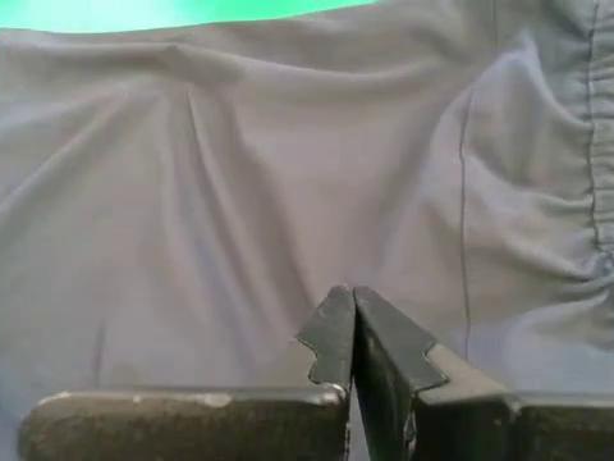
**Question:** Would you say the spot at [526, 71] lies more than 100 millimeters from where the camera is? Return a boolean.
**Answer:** True

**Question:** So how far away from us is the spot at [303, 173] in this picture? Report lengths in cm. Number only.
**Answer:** 21.2

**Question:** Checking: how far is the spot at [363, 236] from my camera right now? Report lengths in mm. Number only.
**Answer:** 188

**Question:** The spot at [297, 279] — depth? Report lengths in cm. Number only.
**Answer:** 18.2

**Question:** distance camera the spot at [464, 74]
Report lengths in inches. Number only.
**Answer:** 8.6

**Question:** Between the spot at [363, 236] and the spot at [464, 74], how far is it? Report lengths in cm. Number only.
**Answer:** 10.6

